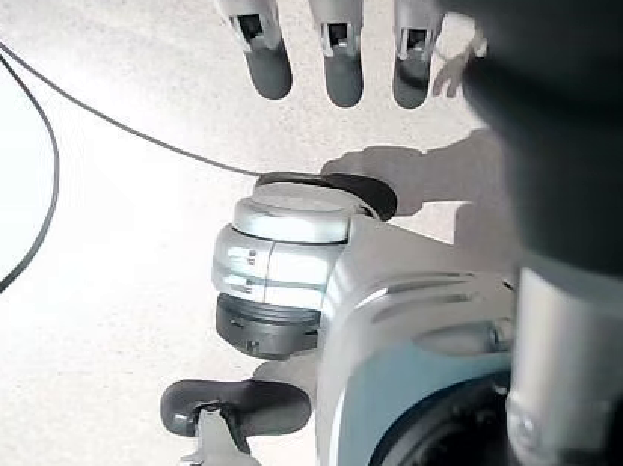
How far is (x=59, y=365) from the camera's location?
614 millimetres

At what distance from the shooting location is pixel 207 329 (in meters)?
0.62

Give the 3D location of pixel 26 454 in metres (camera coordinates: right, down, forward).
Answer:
(-0.341, 0.268, 0.628)

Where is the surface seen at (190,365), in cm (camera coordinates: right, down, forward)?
(-15.1, 16.8, 62.6)

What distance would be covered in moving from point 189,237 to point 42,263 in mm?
165

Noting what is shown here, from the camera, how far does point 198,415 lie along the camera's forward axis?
1.828 feet

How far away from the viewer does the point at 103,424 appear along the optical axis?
626 millimetres

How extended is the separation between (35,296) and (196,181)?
0.23 metres

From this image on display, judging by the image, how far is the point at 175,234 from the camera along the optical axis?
60.7cm

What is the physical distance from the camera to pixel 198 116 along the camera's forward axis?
584mm

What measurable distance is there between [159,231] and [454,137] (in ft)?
1.40

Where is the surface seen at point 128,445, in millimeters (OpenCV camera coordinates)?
(-224, 265, 631)

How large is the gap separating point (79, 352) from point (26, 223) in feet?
0.54

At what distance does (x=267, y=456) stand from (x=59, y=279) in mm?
360

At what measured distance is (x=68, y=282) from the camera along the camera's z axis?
604 millimetres

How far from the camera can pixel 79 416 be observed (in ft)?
2.05

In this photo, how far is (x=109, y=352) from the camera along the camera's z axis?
615 mm

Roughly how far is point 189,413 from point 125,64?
41.2 cm
